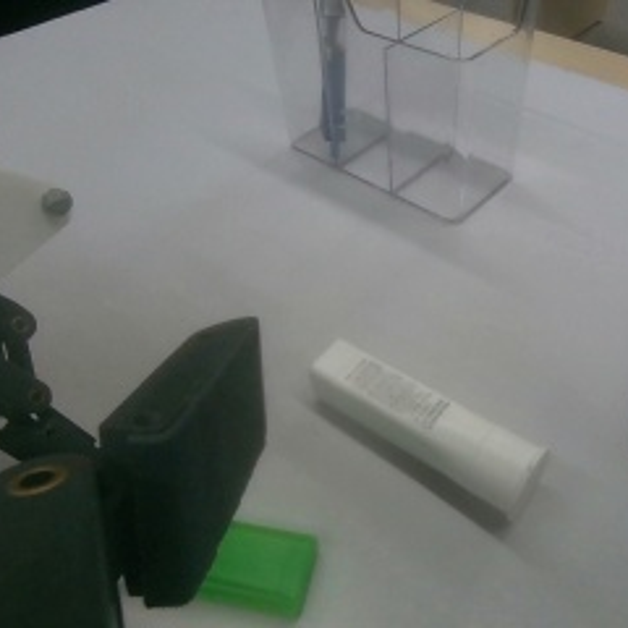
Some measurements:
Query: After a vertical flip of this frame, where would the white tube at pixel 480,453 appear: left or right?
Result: right
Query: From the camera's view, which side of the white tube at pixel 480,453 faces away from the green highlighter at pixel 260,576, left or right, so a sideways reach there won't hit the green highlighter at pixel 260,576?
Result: right
